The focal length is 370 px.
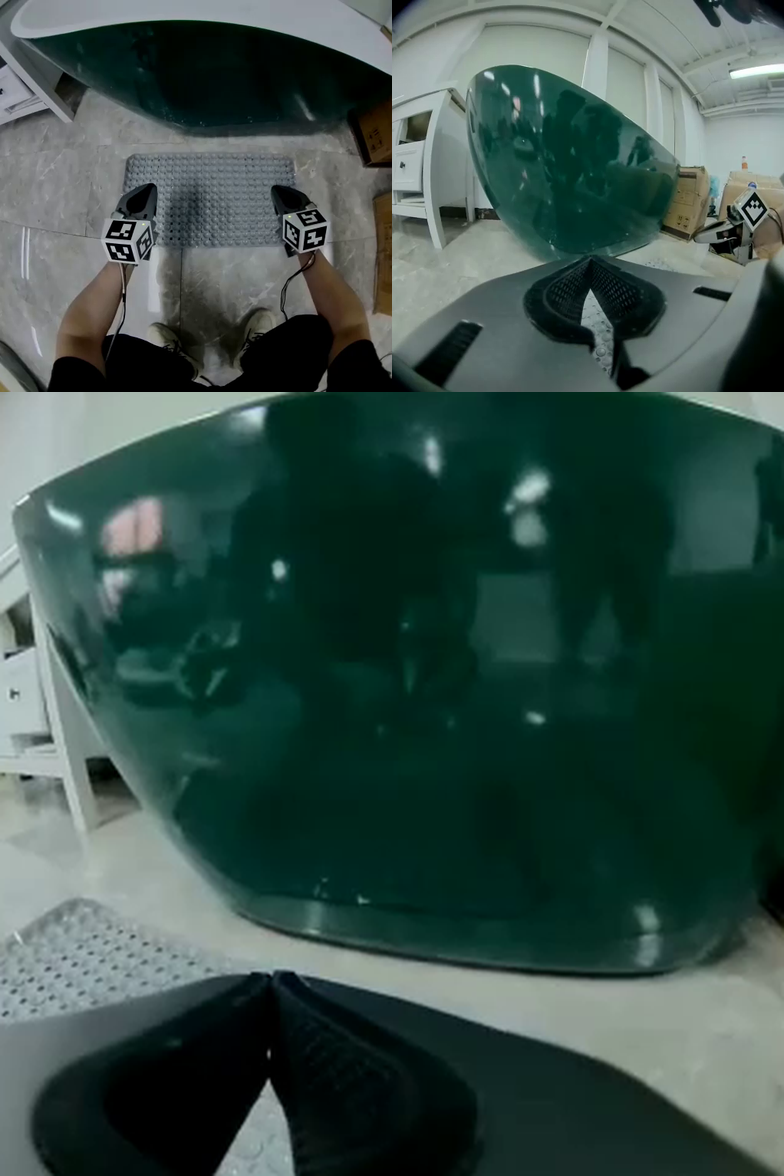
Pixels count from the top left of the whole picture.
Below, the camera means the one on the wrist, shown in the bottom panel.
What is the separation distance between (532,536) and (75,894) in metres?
0.788

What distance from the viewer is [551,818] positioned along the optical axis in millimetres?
327

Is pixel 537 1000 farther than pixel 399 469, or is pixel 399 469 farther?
pixel 537 1000

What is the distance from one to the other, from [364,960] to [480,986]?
13.6cm

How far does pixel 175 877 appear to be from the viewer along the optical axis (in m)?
0.571

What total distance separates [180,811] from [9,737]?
93.4 cm

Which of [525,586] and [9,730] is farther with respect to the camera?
[9,730]

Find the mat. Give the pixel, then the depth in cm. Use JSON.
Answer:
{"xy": [47, 965], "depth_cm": 30.6}

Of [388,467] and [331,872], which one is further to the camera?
[331,872]

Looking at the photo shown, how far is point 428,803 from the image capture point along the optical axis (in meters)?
0.344

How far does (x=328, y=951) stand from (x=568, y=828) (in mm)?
307

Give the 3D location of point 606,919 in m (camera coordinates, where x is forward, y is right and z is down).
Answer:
(0.361, 0.221, 0.132)

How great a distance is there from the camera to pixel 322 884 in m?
0.413

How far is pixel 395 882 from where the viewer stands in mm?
390

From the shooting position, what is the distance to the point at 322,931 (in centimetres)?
44.5

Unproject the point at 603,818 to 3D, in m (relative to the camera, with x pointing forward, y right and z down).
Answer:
(0.317, 0.182, 0.028)

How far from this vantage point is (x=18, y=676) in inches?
25.23

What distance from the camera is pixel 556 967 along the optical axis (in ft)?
1.325
